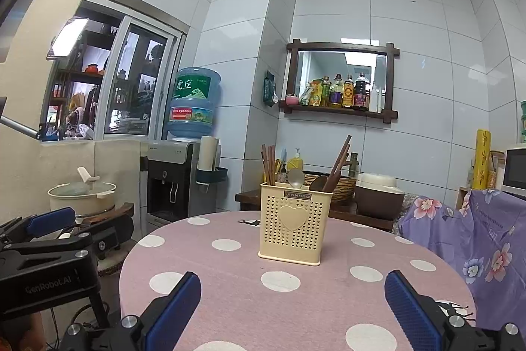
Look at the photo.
**The cream utensil holder at (293, 216) — how wide is it in reality? No need to be exact.**
13cm.

**Say the depth of the spoon at (295, 175). No need to be exact.**
48cm.

